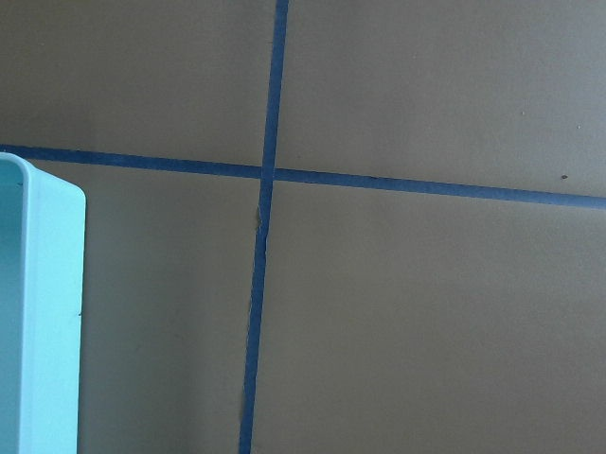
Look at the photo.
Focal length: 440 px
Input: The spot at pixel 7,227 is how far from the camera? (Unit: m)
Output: 0.336
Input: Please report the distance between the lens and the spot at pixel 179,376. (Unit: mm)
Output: 356
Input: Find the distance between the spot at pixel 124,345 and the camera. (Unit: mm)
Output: 352
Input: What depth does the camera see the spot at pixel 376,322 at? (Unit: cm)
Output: 36.9
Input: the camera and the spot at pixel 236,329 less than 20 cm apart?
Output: no
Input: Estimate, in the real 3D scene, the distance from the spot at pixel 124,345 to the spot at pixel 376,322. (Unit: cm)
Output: 20.6
